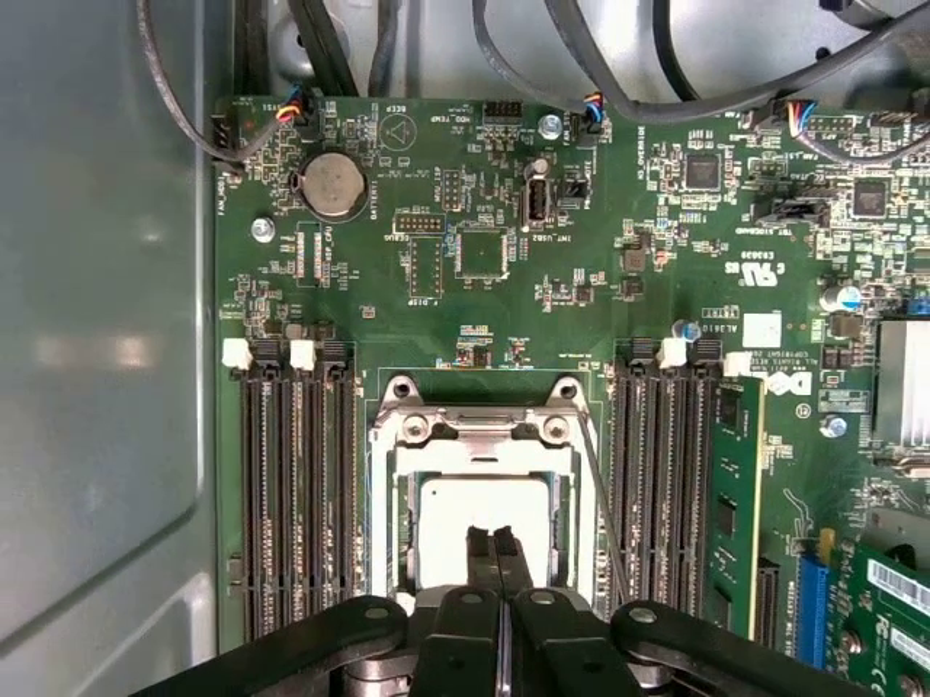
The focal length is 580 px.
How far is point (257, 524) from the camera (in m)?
0.195
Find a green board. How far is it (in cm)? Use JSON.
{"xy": [433, 283], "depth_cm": 19.5}
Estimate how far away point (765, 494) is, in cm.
20.2
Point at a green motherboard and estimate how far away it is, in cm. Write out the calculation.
Pixel: (718, 279)
Opposite edges: (219, 369), (894, 403)
Size in pixels = sqrt((894 - 219)**2 + (403 - 369)**2) = 676 px
Real size ~ 22.9 cm
Distance from the camera = focal length * real size / size in pixels = 580 * 22.9 / 676 = 19.6 cm
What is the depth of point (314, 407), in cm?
19.3
